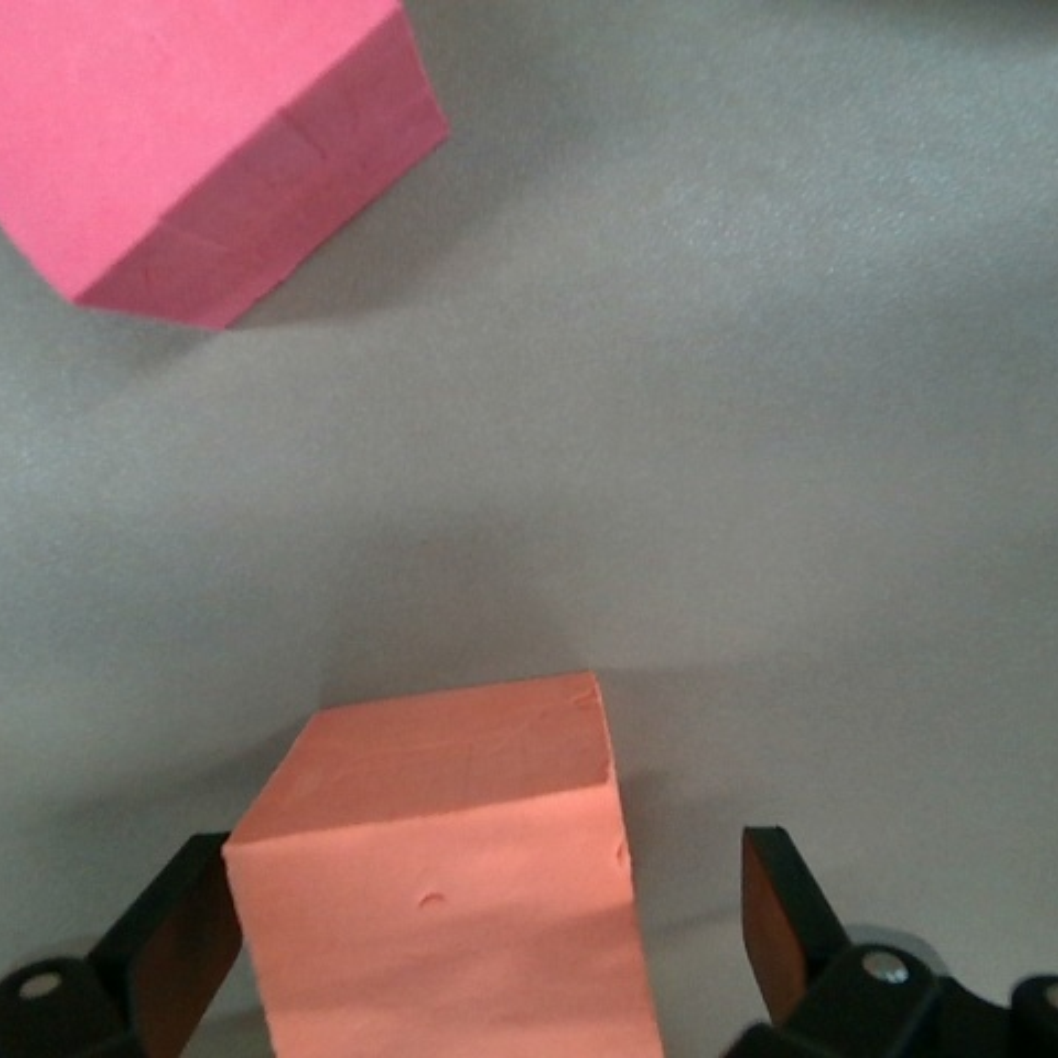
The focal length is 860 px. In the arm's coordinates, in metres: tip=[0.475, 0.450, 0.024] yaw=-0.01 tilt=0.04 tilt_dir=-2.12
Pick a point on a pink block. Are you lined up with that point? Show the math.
Pink block: at (168, 153)
Where the gripper would land: (491, 843)
Error right in the image ≈ -0.038 m
Error up in the image ≈ 0.117 m
Image right, in the arm's axes = (cos(yaw), sin(yaw)) = (cos(-0.01), sin(-0.01)) = (1.000, -0.010)
Image up, in the arm's axes = (-sin(yaw), cos(yaw)) = (0.010, 1.000)
Move = error right × image right + error up × image up = -0.038 × (1.000, -0.010) + 0.117 × (0.010, 1.000) = (-0.037, 0.117) m
New position = tip + move = (0.475, 0.450) + (-0.037, 0.117) = (0.438, 0.567) m
Length of the move = √((-0.037)² + 0.117²) = 0.123 m
Lined up (within 0.02 m)? 0.123 ≥ 0.02, so no
